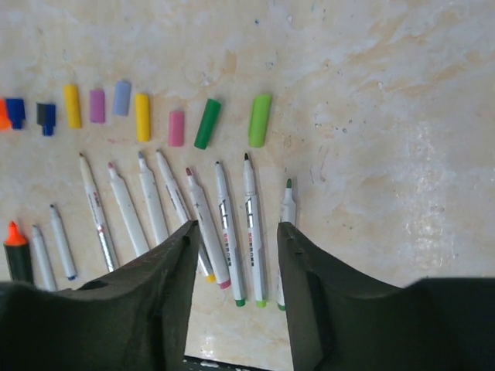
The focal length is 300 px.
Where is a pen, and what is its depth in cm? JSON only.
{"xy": [224, 200], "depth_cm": 25.9}
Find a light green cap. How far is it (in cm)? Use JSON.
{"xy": [260, 112], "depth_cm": 23.6}
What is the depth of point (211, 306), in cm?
29.0
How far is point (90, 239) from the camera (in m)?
0.324
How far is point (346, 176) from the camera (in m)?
0.233
